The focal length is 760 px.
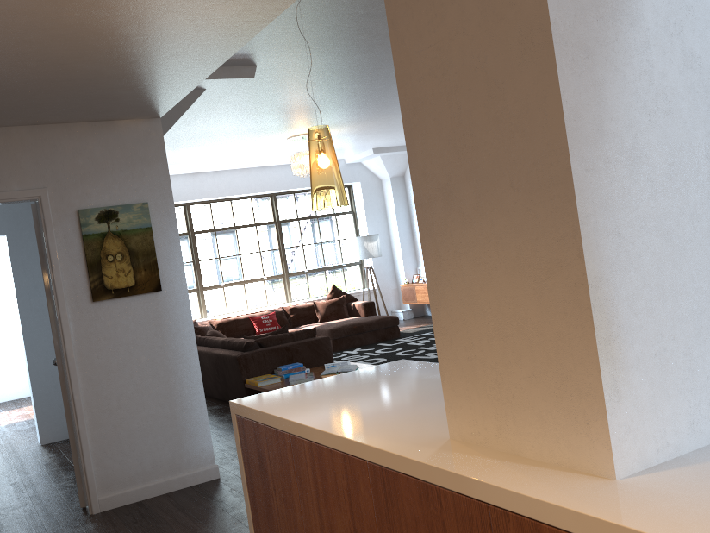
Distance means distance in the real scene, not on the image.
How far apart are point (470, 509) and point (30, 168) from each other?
12.9 ft

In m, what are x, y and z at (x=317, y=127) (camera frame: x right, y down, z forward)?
(-0.14, -0.54, 2.95)

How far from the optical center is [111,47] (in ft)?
11.3

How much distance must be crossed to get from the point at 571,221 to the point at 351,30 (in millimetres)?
4276

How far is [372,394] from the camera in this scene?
9.72ft

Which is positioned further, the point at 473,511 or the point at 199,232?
the point at 199,232

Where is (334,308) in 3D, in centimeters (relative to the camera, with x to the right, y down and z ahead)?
(-32, 65, 1188)

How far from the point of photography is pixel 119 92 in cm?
430

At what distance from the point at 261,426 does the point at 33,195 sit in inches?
104

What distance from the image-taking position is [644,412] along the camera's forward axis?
170 centimetres

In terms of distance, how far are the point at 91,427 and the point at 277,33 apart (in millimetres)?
2940

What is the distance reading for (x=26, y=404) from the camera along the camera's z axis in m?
10.1

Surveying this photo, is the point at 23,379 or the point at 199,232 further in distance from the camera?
the point at 199,232

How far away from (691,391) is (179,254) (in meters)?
3.96

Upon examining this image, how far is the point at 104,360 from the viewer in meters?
4.92

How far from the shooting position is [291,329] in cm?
1166

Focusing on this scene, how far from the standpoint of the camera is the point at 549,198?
5.57 ft

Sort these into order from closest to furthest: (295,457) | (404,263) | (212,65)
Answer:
(295,457) < (212,65) < (404,263)

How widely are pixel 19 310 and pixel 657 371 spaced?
6742 millimetres

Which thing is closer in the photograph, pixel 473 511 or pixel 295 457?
pixel 473 511

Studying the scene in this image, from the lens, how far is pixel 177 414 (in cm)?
513

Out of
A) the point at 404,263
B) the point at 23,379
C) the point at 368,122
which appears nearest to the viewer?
the point at 368,122

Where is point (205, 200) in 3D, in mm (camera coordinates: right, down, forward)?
(-2485, -1095, 12634)
